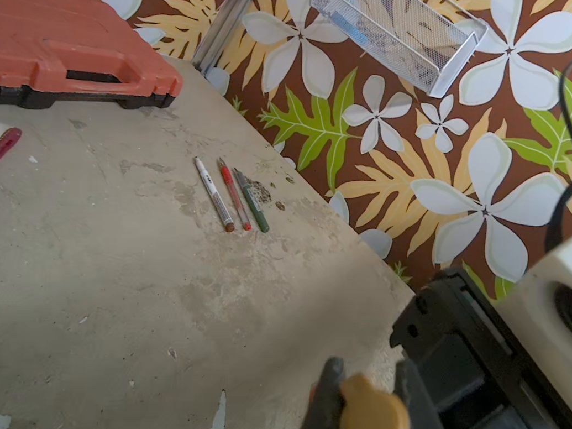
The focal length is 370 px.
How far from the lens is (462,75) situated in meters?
0.608

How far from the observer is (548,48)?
52.6cm

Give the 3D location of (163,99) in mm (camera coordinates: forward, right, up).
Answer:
(587, -173, 162)

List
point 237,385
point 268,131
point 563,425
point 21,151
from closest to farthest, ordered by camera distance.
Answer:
point 563,425 → point 237,385 → point 21,151 → point 268,131

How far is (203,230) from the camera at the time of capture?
0.474 meters

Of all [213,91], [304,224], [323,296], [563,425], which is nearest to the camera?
[563,425]

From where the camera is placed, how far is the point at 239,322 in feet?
1.347

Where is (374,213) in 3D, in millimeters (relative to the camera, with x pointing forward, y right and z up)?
(754, 186, 2)

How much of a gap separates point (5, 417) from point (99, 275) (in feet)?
0.370

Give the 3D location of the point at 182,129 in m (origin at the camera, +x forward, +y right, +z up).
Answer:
(0.604, -0.150, 0.124)

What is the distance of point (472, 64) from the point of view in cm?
59.6

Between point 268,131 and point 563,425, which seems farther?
point 268,131

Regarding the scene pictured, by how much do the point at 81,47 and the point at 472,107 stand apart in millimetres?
587

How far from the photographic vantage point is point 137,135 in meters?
0.531

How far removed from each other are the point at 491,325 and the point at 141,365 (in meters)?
0.273

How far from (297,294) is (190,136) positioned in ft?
0.938

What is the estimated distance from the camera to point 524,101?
564 mm

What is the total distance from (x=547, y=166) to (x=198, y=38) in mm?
745

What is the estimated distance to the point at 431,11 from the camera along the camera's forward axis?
61.1cm

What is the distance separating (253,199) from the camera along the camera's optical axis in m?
0.562

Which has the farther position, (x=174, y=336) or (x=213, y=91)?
(x=213, y=91)

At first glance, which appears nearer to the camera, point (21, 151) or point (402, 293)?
point (21, 151)

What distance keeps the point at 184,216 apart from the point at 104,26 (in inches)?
11.52
